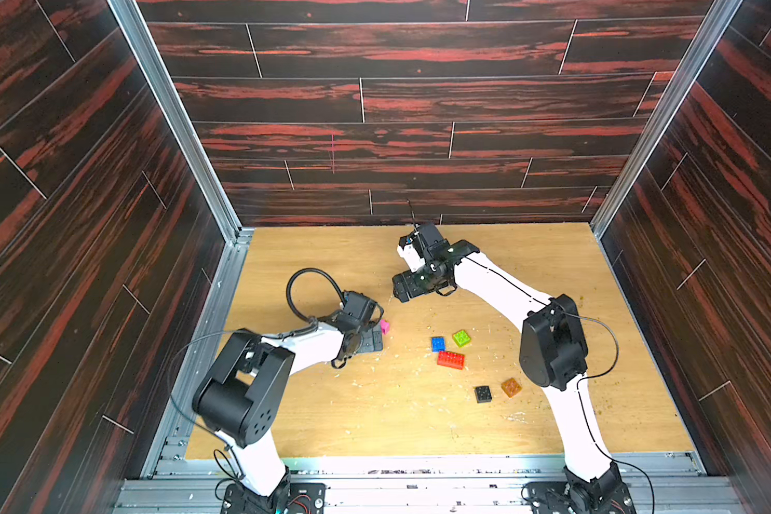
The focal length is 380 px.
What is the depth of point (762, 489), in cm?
70.8
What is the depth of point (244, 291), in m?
1.124
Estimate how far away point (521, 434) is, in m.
0.841
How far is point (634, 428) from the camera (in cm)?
85.1
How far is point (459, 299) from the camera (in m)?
1.064
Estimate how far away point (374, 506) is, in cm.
76.5
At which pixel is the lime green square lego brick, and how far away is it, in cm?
(460, 337), 96.9 cm
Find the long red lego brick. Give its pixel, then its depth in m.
(449, 359), 0.933 m
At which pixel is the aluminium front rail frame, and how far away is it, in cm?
(372, 500), 76.6 cm
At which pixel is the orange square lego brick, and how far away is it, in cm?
(510, 387), 89.0 cm
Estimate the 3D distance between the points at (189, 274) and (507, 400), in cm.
87.4
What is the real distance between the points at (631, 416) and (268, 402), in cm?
81.3
